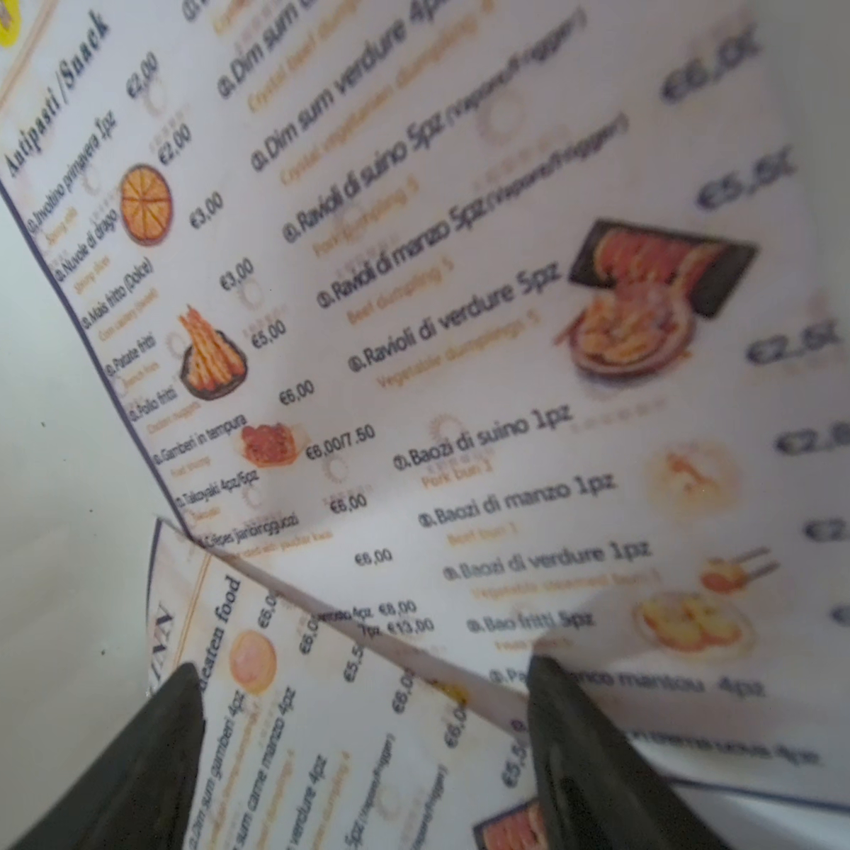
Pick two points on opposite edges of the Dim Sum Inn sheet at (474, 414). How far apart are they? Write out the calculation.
Physical span ≈ 13.7 cm
Opposite edges: (168, 502), (831, 313)
Span in pixels = sqrt((831 - 168)^2 + (502 - 313)^2) = 689 px
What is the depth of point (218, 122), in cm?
8.4
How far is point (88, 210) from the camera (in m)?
0.107
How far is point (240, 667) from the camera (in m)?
0.135
